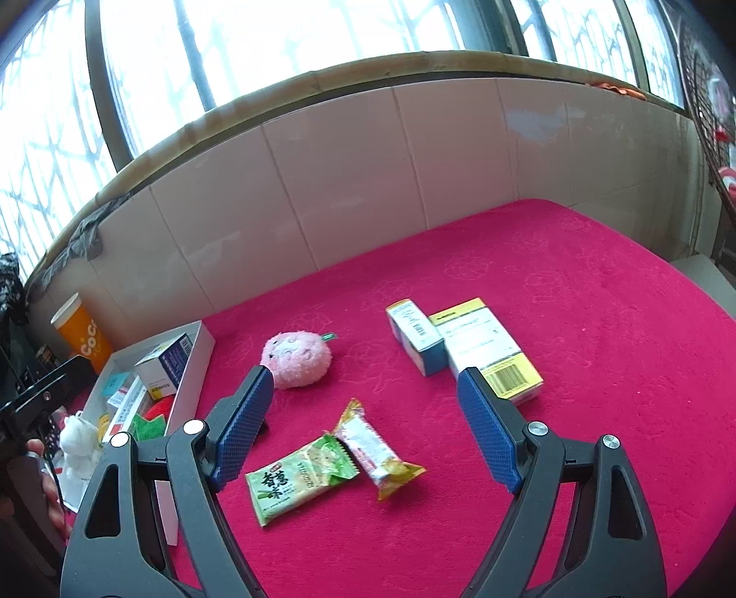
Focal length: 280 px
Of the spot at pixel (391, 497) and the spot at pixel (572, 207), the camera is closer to the spot at pixel (391, 497).
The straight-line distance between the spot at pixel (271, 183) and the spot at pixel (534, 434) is 40.8 centimeters.
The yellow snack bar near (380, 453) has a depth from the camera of 17.3 centimeters.
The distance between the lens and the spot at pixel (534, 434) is 6.5 centimeters.
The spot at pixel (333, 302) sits 37.0 centimeters from the camera.
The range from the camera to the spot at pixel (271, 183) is 36.5 centimeters.
